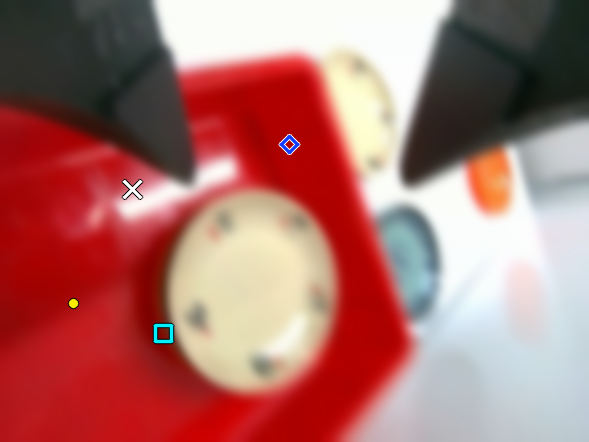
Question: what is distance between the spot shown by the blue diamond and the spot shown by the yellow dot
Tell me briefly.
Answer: About 21.3 centimeters, straight-line.

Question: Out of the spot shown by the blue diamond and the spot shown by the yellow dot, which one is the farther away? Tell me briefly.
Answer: Looks like the spot shown by the blue diamond.

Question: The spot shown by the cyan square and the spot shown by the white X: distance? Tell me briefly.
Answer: Close to 11.1 centimeters.

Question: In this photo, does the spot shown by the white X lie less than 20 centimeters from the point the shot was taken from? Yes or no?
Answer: No.

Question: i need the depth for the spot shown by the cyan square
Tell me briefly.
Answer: Estimated at 27.3 centimeters.

